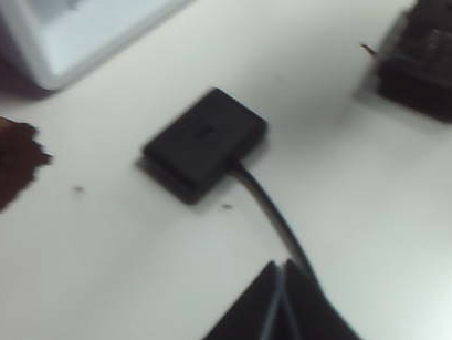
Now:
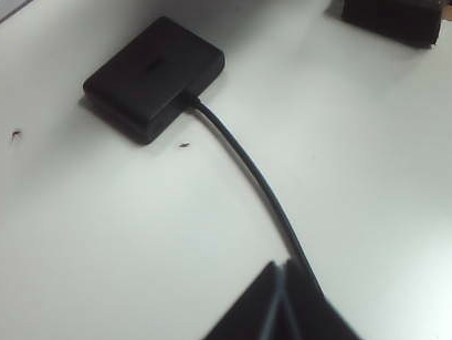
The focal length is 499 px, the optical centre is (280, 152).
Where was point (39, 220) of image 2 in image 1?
[95, 272]
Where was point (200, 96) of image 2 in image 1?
[244, 162]
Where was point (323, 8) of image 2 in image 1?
[361, 81]
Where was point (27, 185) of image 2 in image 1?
[86, 238]
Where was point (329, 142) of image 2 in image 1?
[363, 210]
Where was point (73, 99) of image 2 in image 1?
[130, 160]
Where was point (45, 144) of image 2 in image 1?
[104, 200]
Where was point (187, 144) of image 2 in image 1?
[230, 205]
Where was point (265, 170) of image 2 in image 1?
[302, 234]
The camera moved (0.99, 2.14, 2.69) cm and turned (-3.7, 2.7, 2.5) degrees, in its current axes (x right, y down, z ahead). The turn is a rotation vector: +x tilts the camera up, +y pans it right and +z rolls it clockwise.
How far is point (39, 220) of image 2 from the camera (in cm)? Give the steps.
In image 1: (95, 272)
Lens distortion: small
Corrected for the turn = (95, 272) rotated by (3.7, -2.7, -2.5) degrees = (75, 249)
Parallax in x = 75 − 39 = 36 px
Pixels from centre = 75 − 280 = -205 px
Depth = (focal length × move right − pixels from centre × move ahead) / parallax = (499 × 0.99 − (-205) × 2.69) / 36 = (494.01 − (-551.45)) / 36 = 1045.46 / 36 = 29.0 cm
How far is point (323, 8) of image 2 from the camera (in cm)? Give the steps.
In image 1: (361, 81)
Lens distortion: small
Corrected for the turn = (361, 81) rotated by (3.7, -2.7, -2.5) degrees = (334, 45)
Parallax in y = 45 − 8 = 37 px
Pixels from centre = 45 − 152 = -107 px
Depth = (focal length × move down − pixels from centre × move ahead) / parallax = (499 × 2.14 − (-107) × 2.69) / 37 = (1067.86 − (-287.83)) / 37 = 1355.69 / 37 = 36.6 cm
